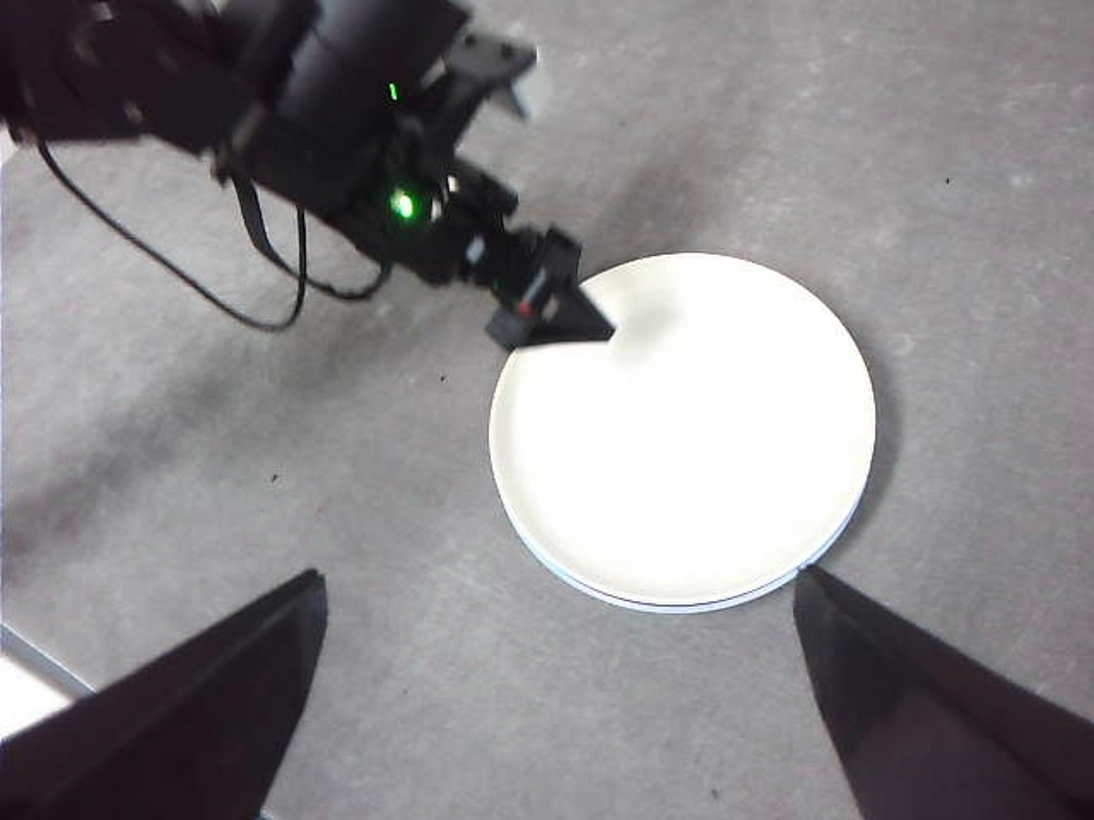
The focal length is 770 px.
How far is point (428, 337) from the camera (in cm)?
50.6
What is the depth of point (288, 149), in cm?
30.6
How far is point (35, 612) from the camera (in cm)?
47.6
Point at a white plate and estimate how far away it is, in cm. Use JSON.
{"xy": [681, 462], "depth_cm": 42.0}
